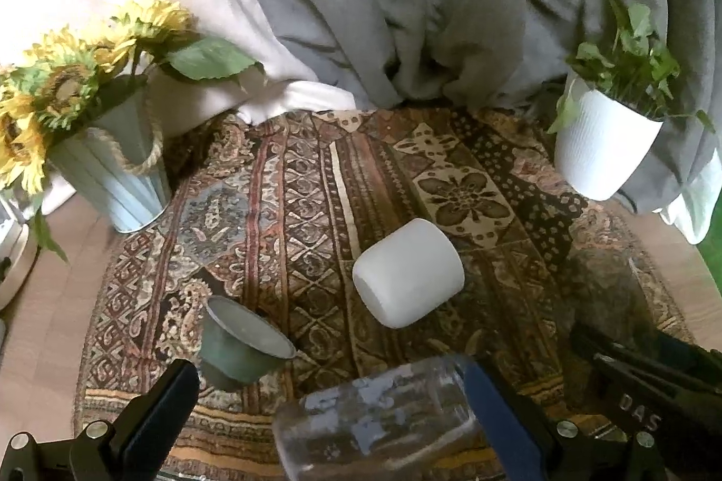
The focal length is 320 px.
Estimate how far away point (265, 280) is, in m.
0.295
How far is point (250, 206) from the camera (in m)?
0.355
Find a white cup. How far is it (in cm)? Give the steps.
Pixel: (409, 273)
Edge pixels: (384, 238), (432, 310)
Size in pixels = sqrt((432 - 384)**2 + (310 - 238)**2) = 87 px
Physical size ~ 6.5 cm
Distance = focal length * physical size / size in pixels = 320 * 6.5 / 87 = 23.9 cm
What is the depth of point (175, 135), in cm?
39.7
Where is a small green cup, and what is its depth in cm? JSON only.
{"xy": [241, 349], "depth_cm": 19.2}
